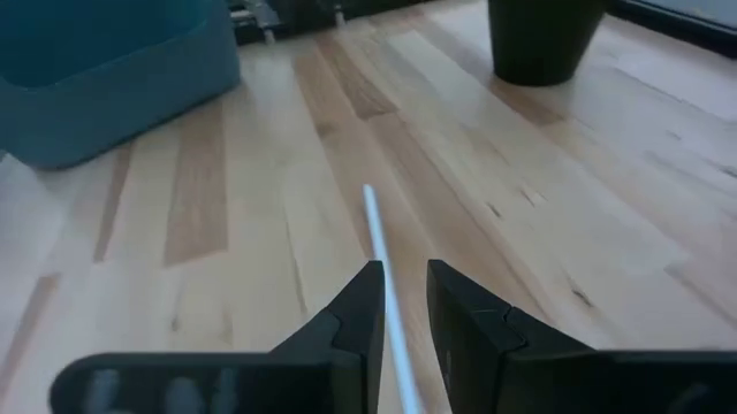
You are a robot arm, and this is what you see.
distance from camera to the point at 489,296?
8.0 centimetres.
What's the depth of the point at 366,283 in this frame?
8.7 centimetres.
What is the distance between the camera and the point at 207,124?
39.1 centimetres.
